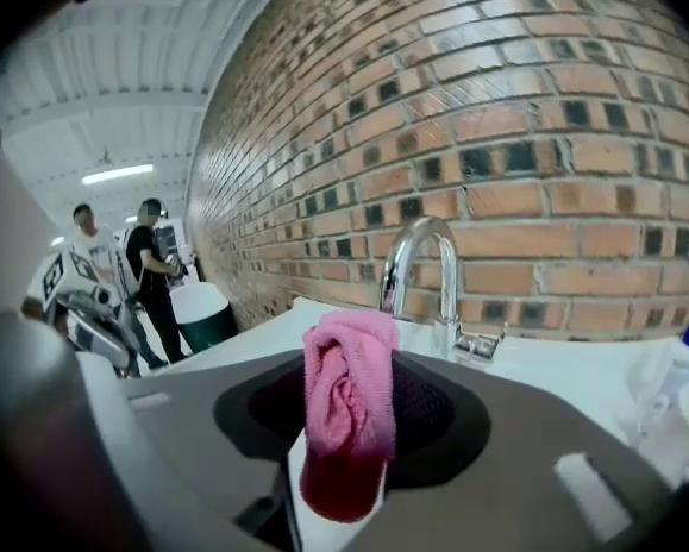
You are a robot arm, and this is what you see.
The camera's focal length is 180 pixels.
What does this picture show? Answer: A gripper holds a pink cloth over a white surface with a curved chrome faucet beside a brick wall, while two people stand in the background on the left.
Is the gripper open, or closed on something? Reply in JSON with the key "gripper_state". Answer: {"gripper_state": "closed"}
Is the spot at pixel <306, 168> more in the foreground than the curved faucet @ <449, 273>? Write 1 for yes and 0 for no. Answer: 0
what depth is the spot at pixel <439, 212> at
I need it in inches. Answer: 10.5 inches
